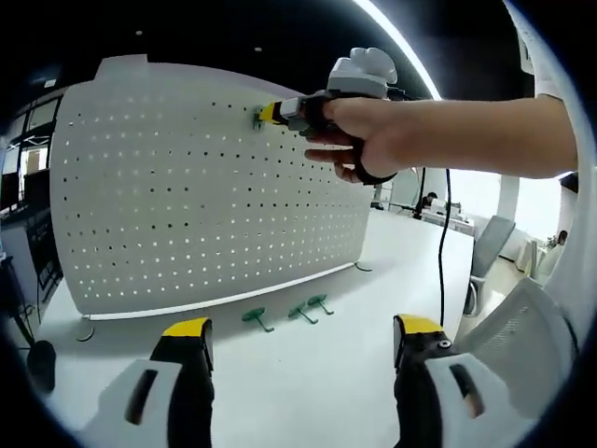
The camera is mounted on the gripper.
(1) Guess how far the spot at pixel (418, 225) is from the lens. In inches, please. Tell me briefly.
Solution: Measured from the camera, the spot at pixel (418, 225) is 56.3 in away.
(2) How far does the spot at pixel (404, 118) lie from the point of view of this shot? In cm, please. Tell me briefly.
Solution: From the lens, the spot at pixel (404, 118) is about 13.0 cm away.
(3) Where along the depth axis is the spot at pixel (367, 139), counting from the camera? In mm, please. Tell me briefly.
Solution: The distance between the lens and the spot at pixel (367, 139) is 169 mm.
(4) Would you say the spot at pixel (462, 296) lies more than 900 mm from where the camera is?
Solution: No
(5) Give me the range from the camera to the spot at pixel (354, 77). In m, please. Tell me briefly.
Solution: The spot at pixel (354, 77) sits 0.160 m from the camera.
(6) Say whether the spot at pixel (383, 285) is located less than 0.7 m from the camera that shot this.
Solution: Yes
